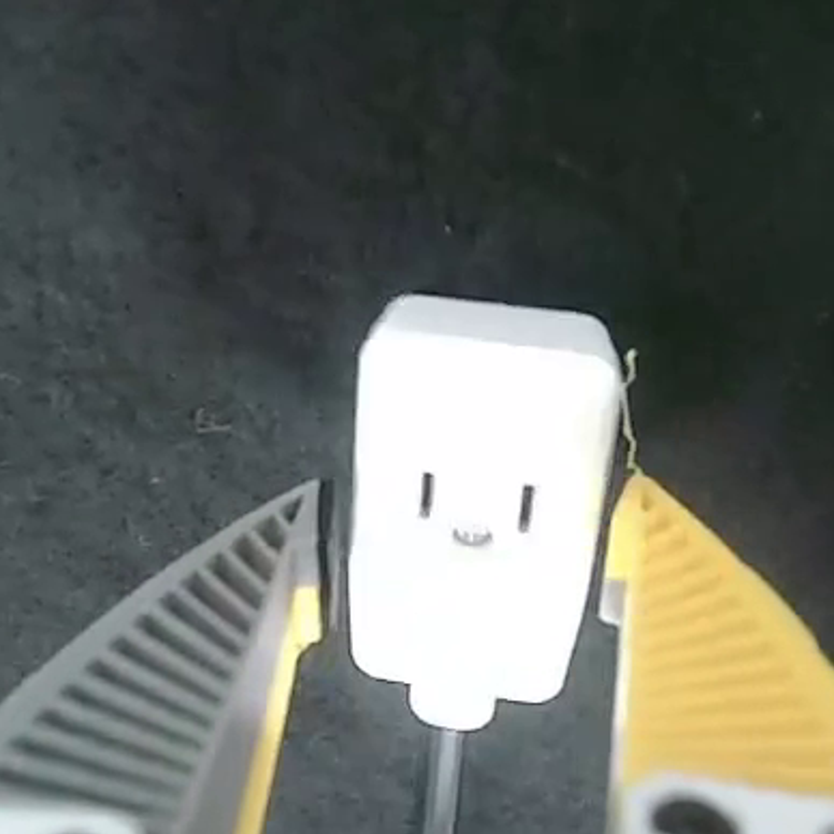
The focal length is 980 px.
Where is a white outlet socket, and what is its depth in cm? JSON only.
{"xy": [486, 430], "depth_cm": 10.8}
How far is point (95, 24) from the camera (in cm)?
13.4
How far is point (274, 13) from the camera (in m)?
0.129
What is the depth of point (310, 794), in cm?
16.6
